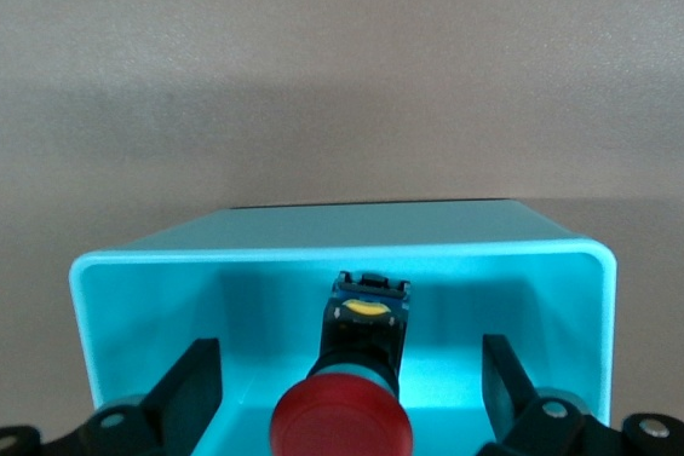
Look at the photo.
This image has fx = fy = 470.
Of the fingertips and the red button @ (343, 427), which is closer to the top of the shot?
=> The fingertips are nearer the top of the shot than the red button @ (343, 427).
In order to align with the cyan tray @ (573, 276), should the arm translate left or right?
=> Right!
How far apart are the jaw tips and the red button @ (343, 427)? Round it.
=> My estimate: 5 centimeters.
